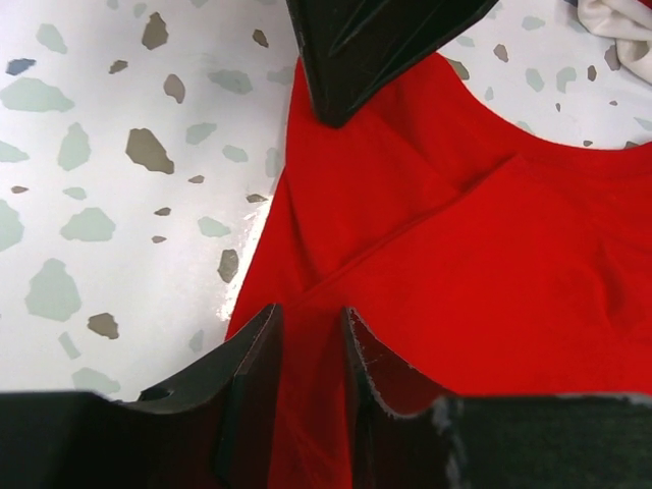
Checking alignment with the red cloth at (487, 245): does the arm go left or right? right
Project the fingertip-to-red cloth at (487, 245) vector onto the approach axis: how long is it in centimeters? 3.7 cm
